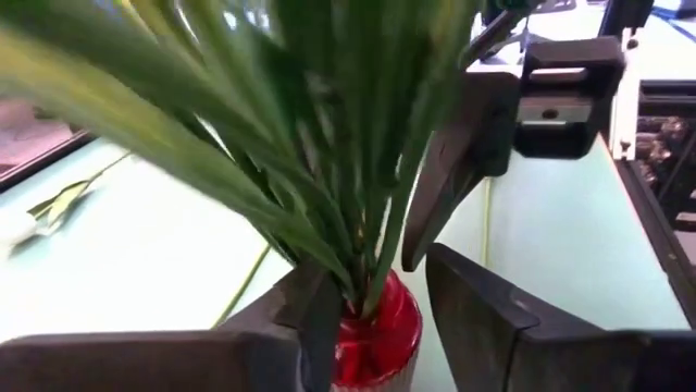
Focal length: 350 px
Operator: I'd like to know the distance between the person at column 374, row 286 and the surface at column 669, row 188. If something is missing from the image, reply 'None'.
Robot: None
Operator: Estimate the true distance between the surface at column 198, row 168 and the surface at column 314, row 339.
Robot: 3.8 cm
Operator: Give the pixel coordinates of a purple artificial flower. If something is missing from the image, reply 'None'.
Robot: None
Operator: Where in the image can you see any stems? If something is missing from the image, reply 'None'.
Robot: column 359, row 218
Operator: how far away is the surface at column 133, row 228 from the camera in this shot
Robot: 37.5 cm
